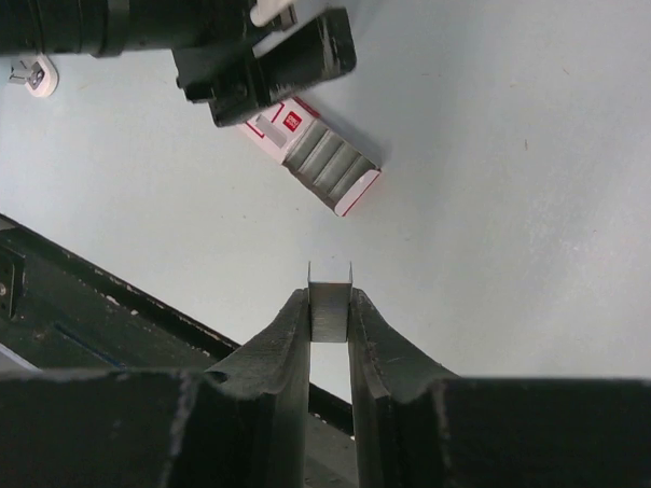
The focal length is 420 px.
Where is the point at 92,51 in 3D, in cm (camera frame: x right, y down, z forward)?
(-8.1, -6.7, 14.6)

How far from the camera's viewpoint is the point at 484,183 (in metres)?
0.243

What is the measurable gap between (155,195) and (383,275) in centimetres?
18.9

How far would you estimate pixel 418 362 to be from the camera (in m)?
0.081

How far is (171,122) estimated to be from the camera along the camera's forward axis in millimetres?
312

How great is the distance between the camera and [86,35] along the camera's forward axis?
0.452 ft

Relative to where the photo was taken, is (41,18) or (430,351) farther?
(430,351)

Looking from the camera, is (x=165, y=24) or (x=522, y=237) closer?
(x=165, y=24)

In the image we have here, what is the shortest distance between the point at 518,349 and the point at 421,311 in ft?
0.206

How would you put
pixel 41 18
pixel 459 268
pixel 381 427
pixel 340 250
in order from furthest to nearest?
pixel 340 250
pixel 459 268
pixel 41 18
pixel 381 427

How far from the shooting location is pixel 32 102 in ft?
1.178

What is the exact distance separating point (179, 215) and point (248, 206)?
0.207ft

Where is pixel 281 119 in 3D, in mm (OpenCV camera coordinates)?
(-28, -79, 269)

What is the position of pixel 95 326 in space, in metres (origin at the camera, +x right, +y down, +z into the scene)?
(-0.211, 0.076, 0.387)

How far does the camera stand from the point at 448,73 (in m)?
0.238

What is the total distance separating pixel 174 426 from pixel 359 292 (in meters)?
0.105

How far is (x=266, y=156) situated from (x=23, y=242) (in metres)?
0.271

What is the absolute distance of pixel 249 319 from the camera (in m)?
0.326

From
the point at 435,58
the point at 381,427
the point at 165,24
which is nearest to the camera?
the point at 381,427

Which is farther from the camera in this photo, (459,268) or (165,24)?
(459,268)

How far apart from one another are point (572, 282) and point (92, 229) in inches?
14.52

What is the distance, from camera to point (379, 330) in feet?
0.329

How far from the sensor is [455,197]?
0.822 ft
